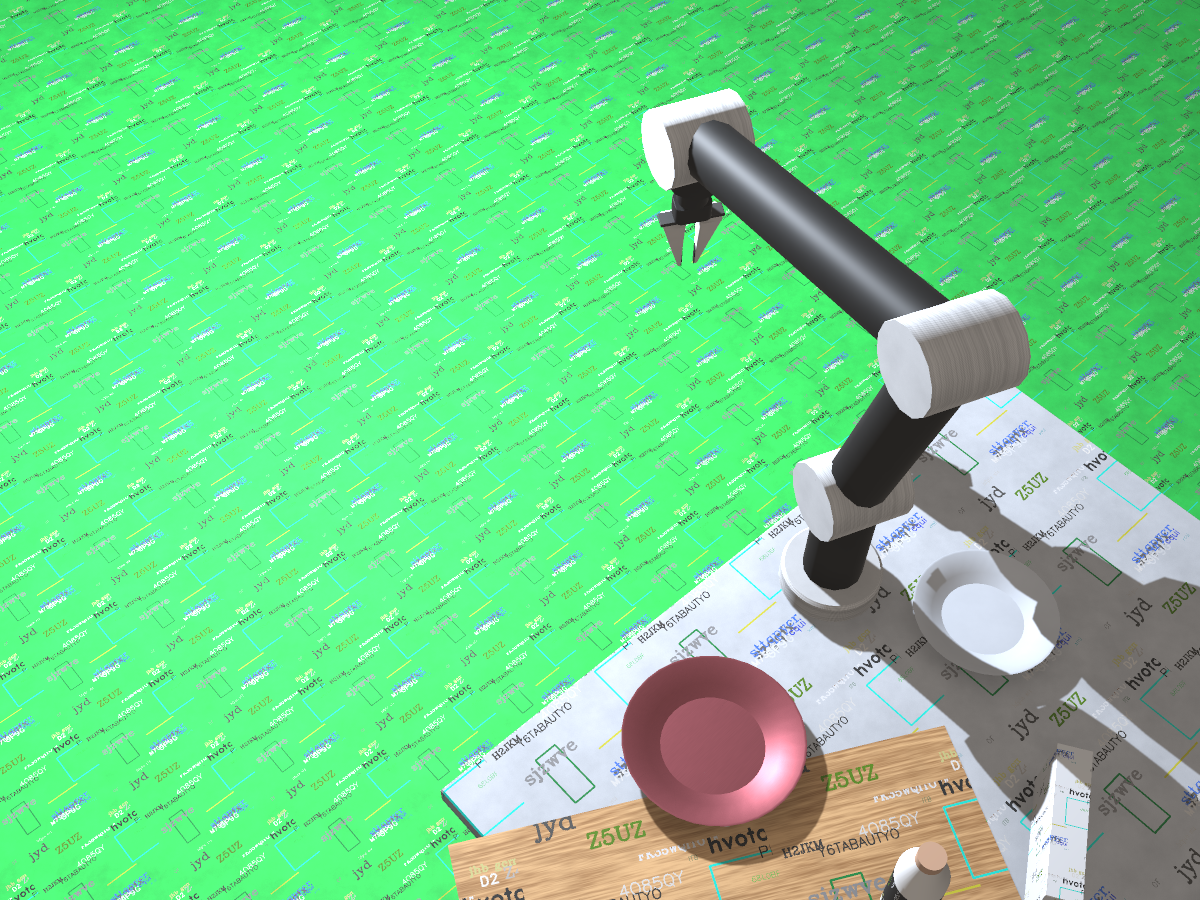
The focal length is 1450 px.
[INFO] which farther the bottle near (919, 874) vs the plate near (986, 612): The plate
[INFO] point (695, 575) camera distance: 9.3 ft
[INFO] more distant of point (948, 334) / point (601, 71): Point (601, 71)
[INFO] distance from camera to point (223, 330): 10.5 ft
